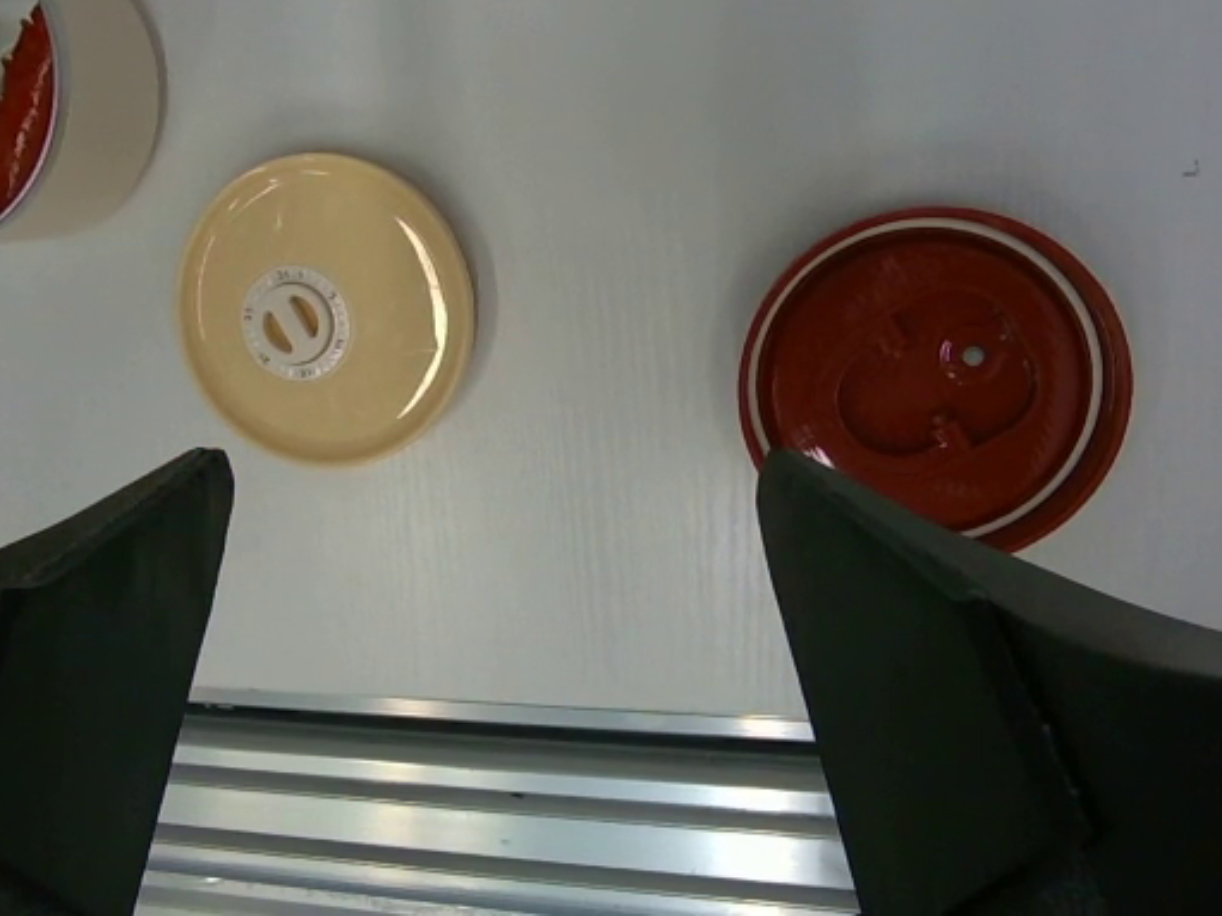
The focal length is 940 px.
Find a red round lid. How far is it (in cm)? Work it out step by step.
Position in the image: (936, 352)
Edge pixels: (766, 300), (1125, 425)
Size in the image = √((1125 − 766)² + (425 − 300)²) = 380 px
True size ≈ 11.6 cm
Depth = focal length × true size / size in the image = 940 × 11.6 / 380 = 28.7 cm
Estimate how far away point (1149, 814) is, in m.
0.061
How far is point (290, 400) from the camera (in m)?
0.350
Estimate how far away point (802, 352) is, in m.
0.309
